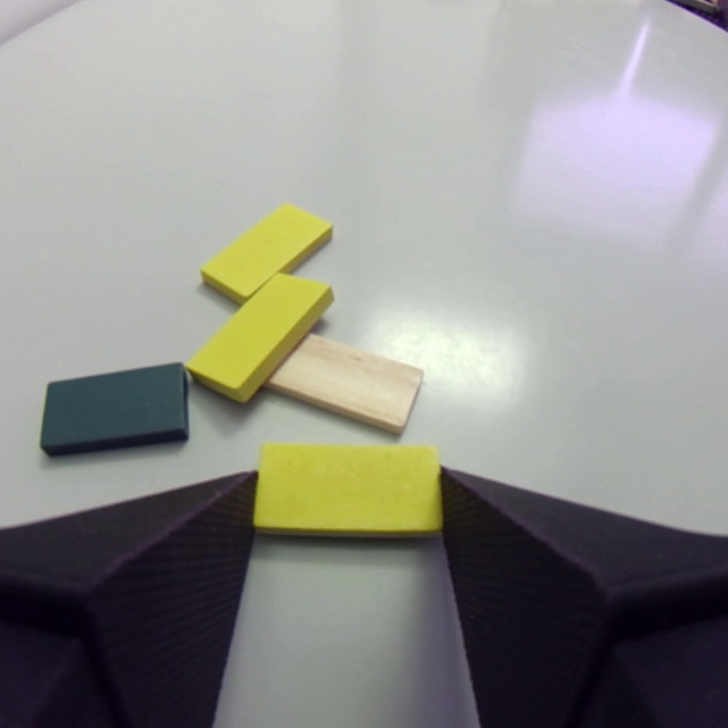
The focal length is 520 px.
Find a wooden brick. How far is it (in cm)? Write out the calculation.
Location: (348, 382)
Edges: (286, 359), (413, 403)
Size in pixels = √((413 - 286)² + (403 - 359)²) = 134 px
Actual size ≈ 3.5 cm
Depth = focal length × actual size / size in pixels = 520 × 3.5 / 134 = 13.6 cm
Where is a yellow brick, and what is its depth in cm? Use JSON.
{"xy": [345, 490], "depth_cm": 14.2}
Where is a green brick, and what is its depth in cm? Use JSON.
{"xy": [115, 409], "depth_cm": 12.5}
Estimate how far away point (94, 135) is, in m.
0.222
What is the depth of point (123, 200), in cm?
18.7
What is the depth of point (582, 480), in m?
0.120
